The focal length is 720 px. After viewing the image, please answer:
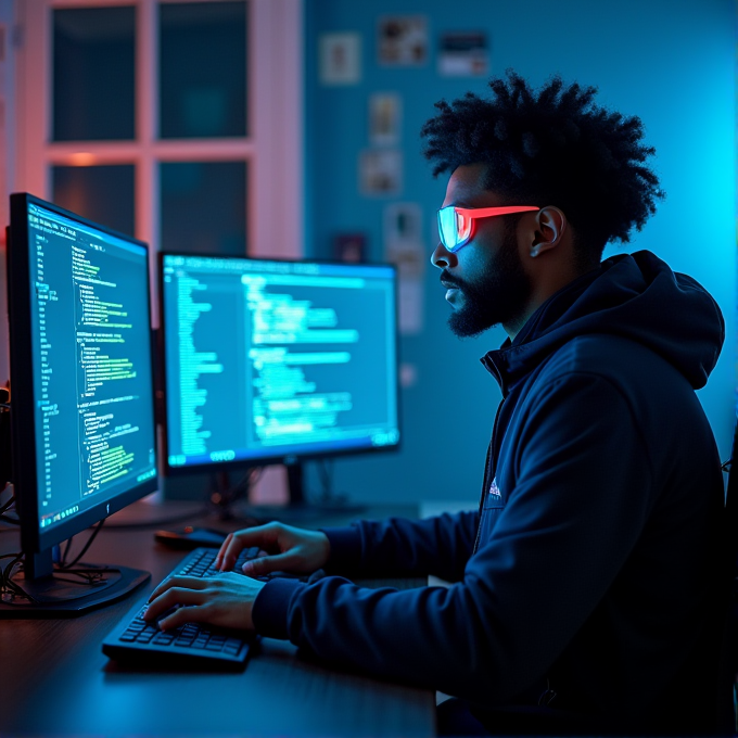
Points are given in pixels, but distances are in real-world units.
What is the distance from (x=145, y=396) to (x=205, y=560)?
30cm

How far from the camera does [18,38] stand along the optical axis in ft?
8.84

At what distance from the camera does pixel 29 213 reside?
845mm

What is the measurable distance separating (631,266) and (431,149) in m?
0.48

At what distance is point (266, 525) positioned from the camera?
115 centimetres

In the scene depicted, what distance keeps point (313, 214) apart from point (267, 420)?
131 cm

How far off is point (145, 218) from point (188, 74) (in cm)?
62

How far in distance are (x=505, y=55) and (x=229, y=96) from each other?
1.05 meters

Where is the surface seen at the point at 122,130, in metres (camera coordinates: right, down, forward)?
(-0.97, -0.93, 2.83)

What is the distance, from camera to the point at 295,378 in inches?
62.1

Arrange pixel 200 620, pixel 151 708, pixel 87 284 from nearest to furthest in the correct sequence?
1. pixel 151 708
2. pixel 200 620
3. pixel 87 284

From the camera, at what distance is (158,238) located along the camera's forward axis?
2.74m

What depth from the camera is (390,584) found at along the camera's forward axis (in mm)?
1105

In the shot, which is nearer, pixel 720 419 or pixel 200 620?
pixel 200 620

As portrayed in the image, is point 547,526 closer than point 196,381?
Yes

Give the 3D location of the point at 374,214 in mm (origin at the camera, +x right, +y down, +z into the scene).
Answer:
(22, -564, 2641)

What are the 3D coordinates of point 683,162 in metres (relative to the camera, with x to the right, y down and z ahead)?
(1.12, -0.74, 2.57)

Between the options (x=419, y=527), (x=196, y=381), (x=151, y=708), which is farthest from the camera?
(x=196, y=381)

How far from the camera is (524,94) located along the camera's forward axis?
1.16 meters

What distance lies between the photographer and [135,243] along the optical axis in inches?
47.3

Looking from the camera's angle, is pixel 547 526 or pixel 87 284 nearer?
pixel 547 526

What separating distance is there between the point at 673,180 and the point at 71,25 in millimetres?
2356

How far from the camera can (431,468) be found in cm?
267
